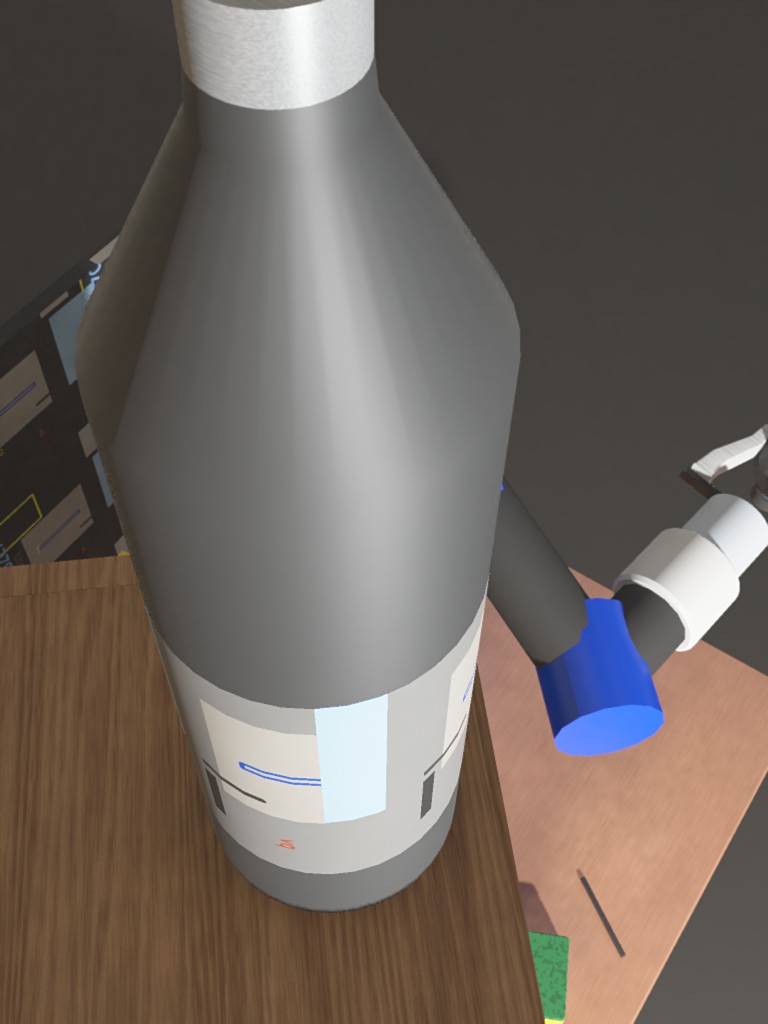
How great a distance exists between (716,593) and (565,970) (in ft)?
1.11

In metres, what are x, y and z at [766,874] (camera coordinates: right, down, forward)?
(0.611, 0.579, 1.888)

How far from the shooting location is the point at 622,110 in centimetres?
303.2

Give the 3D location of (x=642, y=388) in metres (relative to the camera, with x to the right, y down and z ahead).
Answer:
(0.543, -0.259, 2.484)

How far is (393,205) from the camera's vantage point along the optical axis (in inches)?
7.63

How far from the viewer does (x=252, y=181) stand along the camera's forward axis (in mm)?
184

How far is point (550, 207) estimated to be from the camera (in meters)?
2.81

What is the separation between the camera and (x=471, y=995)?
0.38 m

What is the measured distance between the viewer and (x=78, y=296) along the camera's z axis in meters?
1.24

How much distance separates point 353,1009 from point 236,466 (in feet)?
0.80

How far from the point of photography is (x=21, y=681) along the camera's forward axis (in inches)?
17.65

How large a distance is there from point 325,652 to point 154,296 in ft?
0.29

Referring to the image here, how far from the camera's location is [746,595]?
2190 mm

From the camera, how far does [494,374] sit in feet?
0.72

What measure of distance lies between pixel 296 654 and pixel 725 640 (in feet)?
6.55

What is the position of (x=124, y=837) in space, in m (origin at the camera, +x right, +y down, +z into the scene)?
(-0.091, 0.114, 0.413)

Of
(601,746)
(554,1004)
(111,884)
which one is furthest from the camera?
(554,1004)

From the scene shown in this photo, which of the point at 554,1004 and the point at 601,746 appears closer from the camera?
the point at 601,746

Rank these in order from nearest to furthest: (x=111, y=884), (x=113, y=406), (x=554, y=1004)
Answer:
(x=113, y=406), (x=111, y=884), (x=554, y=1004)

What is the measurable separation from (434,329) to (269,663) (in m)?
0.09

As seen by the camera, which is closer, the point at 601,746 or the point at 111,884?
the point at 111,884

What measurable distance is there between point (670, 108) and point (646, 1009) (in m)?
2.21
